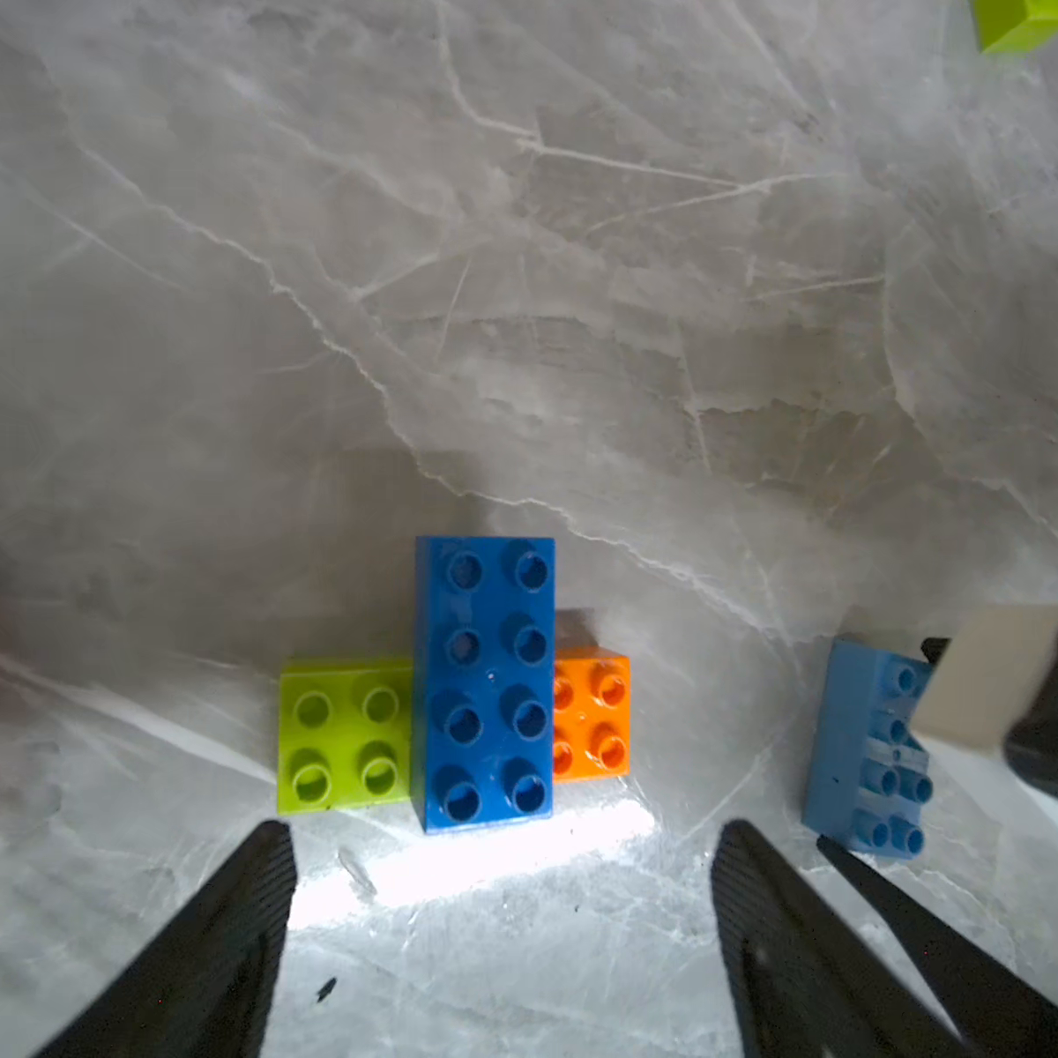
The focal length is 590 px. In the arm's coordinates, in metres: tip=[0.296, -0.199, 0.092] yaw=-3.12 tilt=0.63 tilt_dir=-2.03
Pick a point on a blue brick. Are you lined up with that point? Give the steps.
Blue brick: pixel (485, 684)
Going straight down, the gripper lands at: (444, 774)
Error right in the image ≈ 0.009 m
Error up in the image ≈ 0.018 m
Image right, in the arm's axes = (cos(yaw), sin(yaw)) = (cos(-3.12), sin(-3.12)) = (-1.000, -0.022)
Image up, in the arm's axes = (-sin(yaw), cos(yaw)) = (0.022, -1.000)
Move = error right * image right + error up * image up = 0.009 * (-1.000, -0.022) + 0.018 * (0.022, -1.000) = (-0.009, -0.018) m
New position = tip + move = (0.296, -0.199) + (-0.009, -0.018) = (0.287, -0.217) m
Distance to move = sqrt((-0.009)^2 + (-0.018)^2) = 0.02012 m
Lined up (within 0.02 m)? 0.02012 >= 0.02, so no
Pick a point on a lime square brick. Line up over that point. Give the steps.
Lime square brick: pixel (345, 734)
Going straight down, the gripper lands at: (444, 774)
Error right in the image ≈ -0.021 m
Error up in the image ≈ 0.005 m
Image right, in the arm's axes = (cos(yaw), sin(yaw)) = (cos(-3.12), sin(-3.12)) = (-1.000, -0.022)
Image up, in the arm's axes = (-sin(yaw), cos(yaw)) = (0.022, -1.000)
Move = error right * image right + error up * image up = -0.021 * (-1.000, -0.022) + 0.005 * (0.022, -1.000) = (0.021, -0.005) m
New position = tip + move = (0.296, -0.199) + (0.021, -0.005) = (0.317, -0.204) m
Distance to move = sqrt(0.021^2 + (-0.005)^2) = 0.022 m
Lined up before the move (within 0.02 m)? 0.022 >= 0.02, so no
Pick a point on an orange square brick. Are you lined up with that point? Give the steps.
Orange square brick: pixel (589, 716)
Going straight down, the gripper lands at: (444, 774)
Error right in the image ≈ 0.046 m
Error up in the image ≈ 0.005 m
Image right, in the arm's axes = (cos(yaw), sin(yaw)) = (cos(-3.12), sin(-3.12)) = (-1.000, -0.022)
Image up, in the arm's axes = (-sin(yaw), cos(yaw)) = (0.022, -1.000)
Move = error right * image right + error up * image up = 0.046 * (-1.000, -0.022) + 0.005 * (0.022, -1.000) = (-0.046, -0.006) m
New position = tip + move = (0.296, -0.199) + (-0.046, -0.006) = (0.250, -0.205) m
Distance to move = sqrt((-0.046)^2 + (-0.006)^2) = 0.046 m
Lined up (within 0.02 m)? 0.046 >= 0.02, so no
